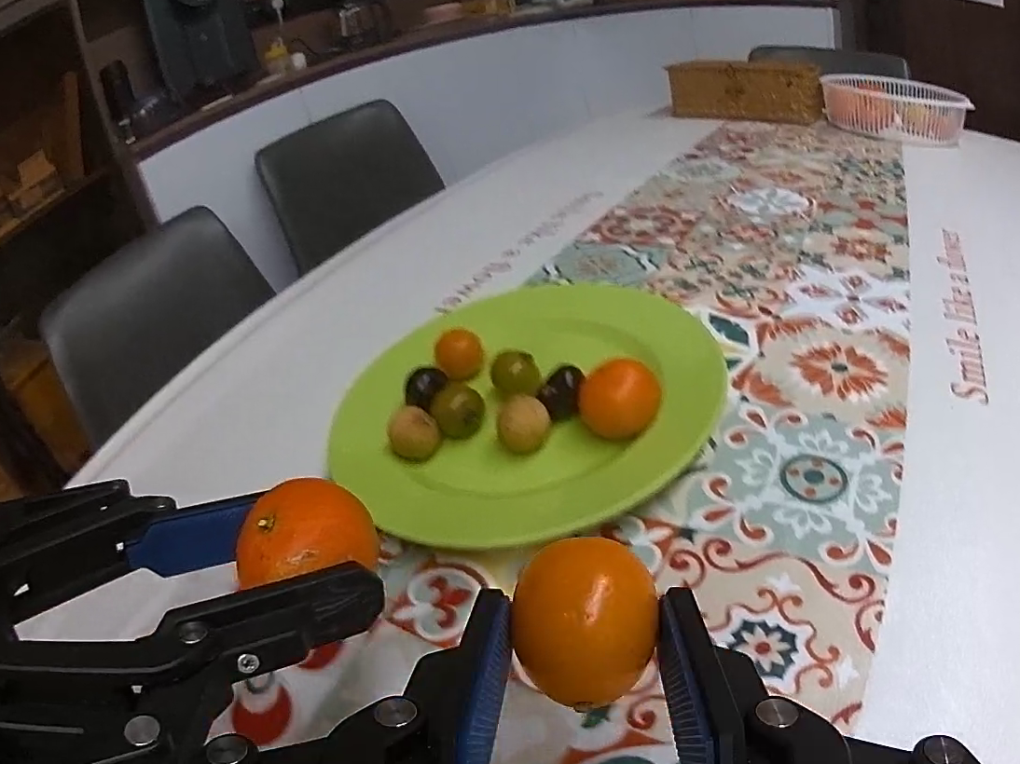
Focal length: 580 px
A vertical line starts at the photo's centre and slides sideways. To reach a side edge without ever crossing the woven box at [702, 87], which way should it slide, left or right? Left
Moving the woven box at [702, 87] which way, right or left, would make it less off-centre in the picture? Left
